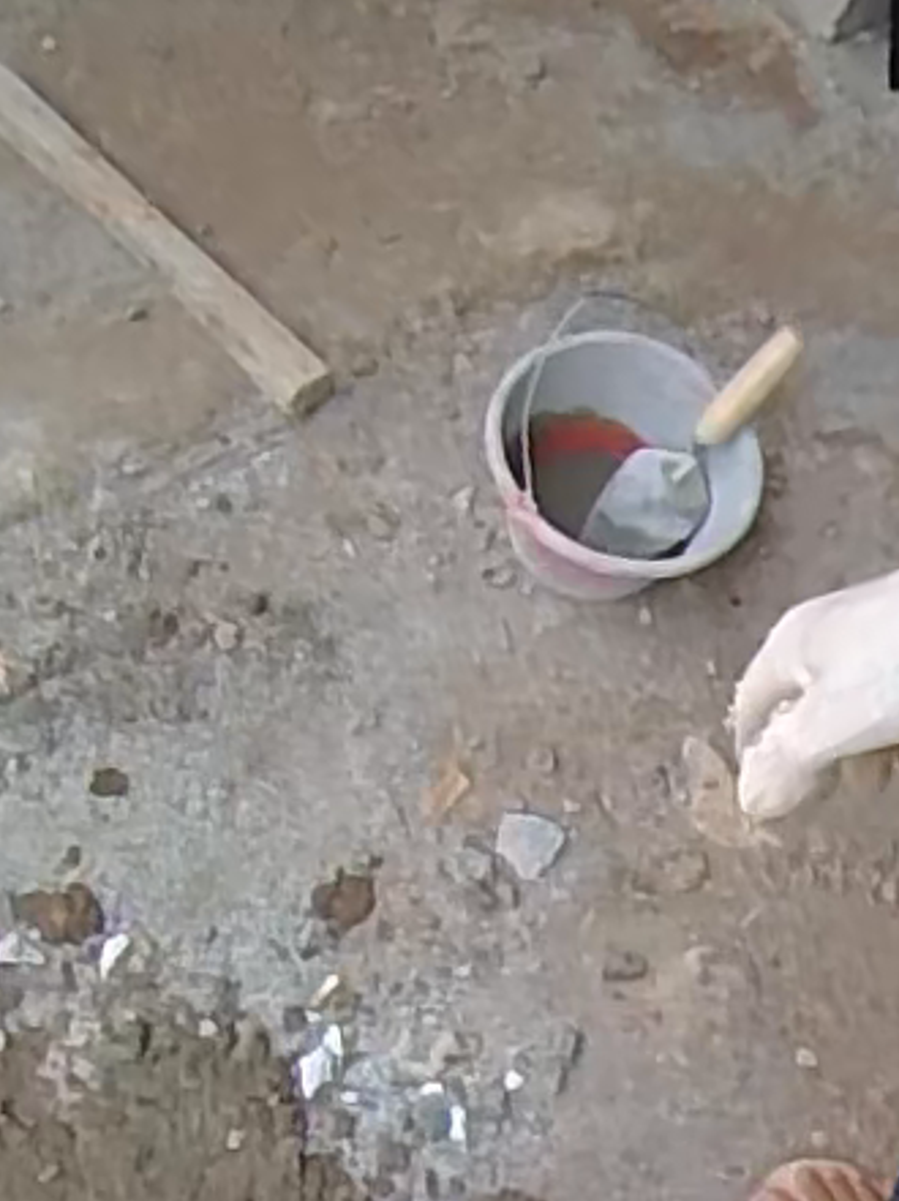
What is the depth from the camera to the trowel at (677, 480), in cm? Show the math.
Opposite edges: (784, 326), (622, 557)
Actual span across the line of sight ≈ 25.7 cm
Span in pixels = √((784 - 622)² + (557 - 326)²) = 282 px
Focal length ≈ 1520 px
Depth = focal length · actual span / span in pixels = 1520 · 25.7 / 282 = 138.5 cm
